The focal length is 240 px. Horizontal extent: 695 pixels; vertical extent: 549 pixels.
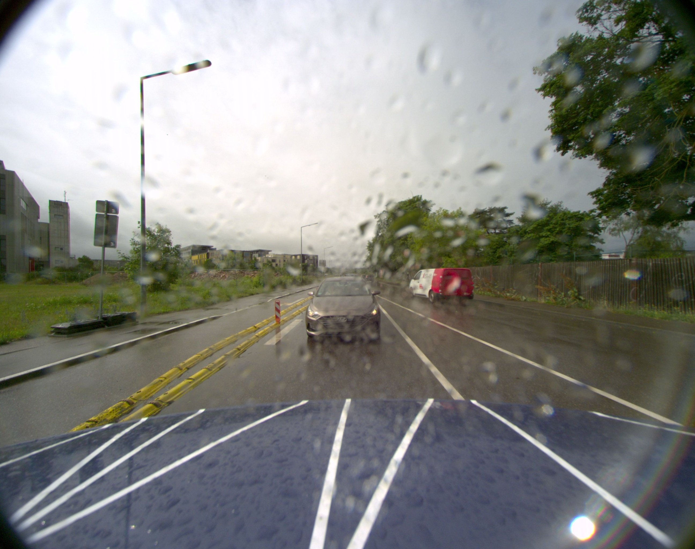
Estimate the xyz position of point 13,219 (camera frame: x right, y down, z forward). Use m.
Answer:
(-70.58, -12.07, 51.37)

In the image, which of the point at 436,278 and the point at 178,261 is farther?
the point at 178,261

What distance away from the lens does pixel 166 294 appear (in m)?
16.9

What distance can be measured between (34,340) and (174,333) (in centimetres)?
277

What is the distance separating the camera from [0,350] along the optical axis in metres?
5.09

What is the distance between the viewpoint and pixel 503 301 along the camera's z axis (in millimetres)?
13803

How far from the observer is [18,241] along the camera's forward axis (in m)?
51.9

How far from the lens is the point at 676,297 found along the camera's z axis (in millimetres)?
7861

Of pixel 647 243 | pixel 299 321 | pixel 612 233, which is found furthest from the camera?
pixel 612 233

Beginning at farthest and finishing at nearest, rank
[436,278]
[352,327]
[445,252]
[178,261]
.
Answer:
[445,252] > [178,261] > [436,278] > [352,327]

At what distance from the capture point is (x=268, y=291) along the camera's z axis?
2122cm

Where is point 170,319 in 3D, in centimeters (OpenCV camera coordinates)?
(-661, 157, 907)

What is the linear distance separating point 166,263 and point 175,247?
79.5 inches

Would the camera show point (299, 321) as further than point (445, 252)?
No

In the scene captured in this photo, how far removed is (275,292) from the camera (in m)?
21.5

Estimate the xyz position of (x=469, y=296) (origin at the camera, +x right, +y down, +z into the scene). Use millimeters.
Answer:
(5452, 891, 11056)

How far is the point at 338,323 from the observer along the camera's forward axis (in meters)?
5.15

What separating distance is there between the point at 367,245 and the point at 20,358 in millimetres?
71712

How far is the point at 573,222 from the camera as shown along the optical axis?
52.3 metres

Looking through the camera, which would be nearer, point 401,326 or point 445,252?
point 401,326

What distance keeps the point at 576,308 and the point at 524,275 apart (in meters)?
3.72

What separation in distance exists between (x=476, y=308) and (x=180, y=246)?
69.0ft

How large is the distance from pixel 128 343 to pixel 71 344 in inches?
45.2
